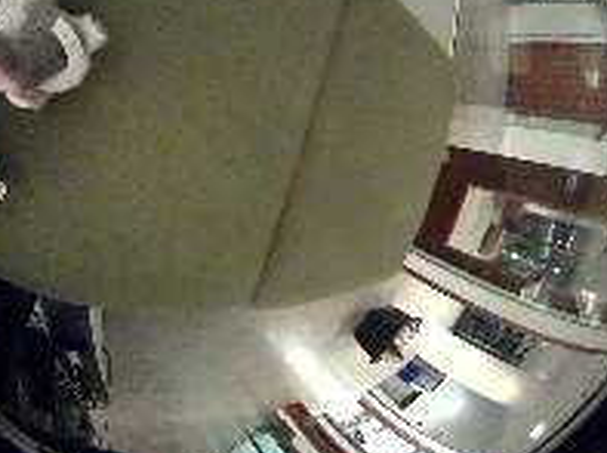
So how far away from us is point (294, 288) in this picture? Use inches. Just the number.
20.4

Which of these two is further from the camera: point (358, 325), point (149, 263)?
point (358, 325)

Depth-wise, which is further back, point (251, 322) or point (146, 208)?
point (251, 322)

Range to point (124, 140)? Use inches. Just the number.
8.4

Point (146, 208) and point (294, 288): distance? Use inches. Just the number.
13.4

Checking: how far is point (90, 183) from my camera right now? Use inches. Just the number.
8.5

